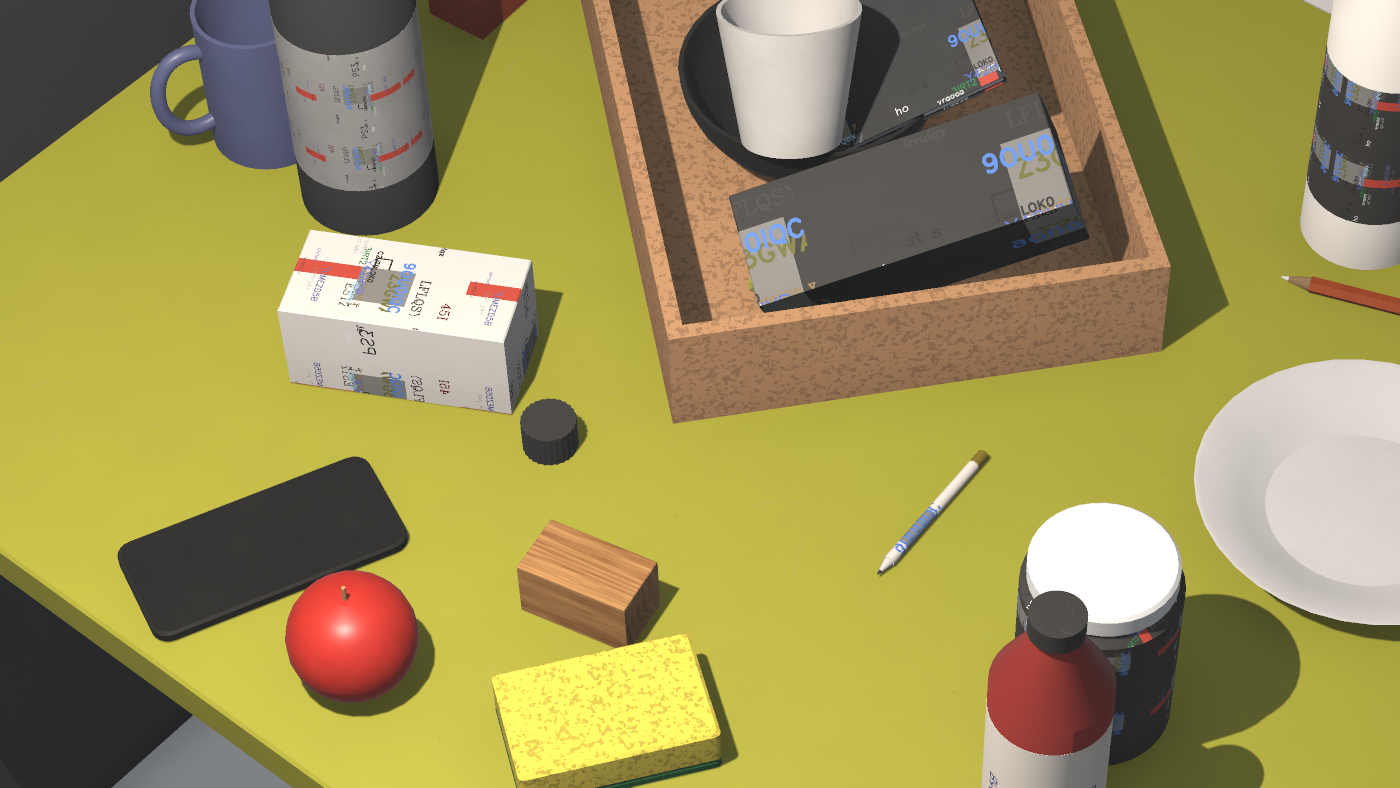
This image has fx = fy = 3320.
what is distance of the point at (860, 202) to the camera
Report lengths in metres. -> Estimated at 1.96 m.
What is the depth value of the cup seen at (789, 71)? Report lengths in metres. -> About 1.99 m.
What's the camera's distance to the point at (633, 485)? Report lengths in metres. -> Roughly 1.96 m.
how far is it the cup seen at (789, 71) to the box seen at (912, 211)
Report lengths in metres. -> That's roughly 0.12 m.
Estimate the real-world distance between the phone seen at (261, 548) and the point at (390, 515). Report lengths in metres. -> About 0.08 m, straight-line.
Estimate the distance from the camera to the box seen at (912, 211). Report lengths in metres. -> Looks like 1.95 m.
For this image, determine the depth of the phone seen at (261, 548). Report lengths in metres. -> Depth: 1.92 m.
